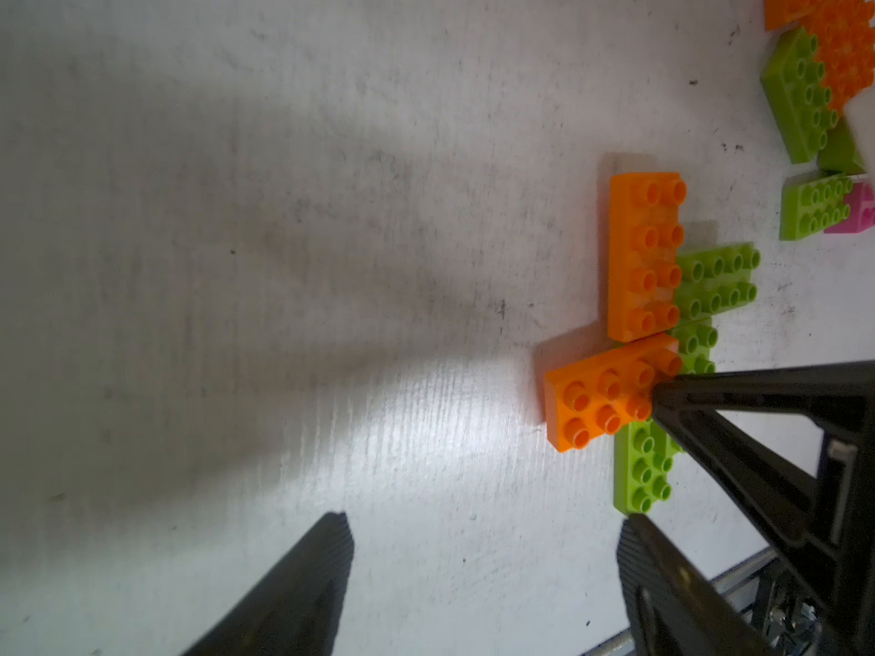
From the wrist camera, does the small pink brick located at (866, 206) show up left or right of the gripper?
Right
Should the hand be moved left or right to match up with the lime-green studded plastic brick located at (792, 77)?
Right
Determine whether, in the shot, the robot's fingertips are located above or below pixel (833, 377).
Below
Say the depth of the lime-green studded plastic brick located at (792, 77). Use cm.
Approx. 19.5 cm
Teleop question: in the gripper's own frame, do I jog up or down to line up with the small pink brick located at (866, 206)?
Up
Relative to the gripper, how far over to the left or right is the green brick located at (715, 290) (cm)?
Right 11.3 cm
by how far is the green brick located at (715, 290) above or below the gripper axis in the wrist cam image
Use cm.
Up 1.9 cm
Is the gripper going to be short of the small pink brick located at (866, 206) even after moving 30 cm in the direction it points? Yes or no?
No
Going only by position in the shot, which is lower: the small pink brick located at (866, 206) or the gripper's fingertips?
The gripper's fingertips
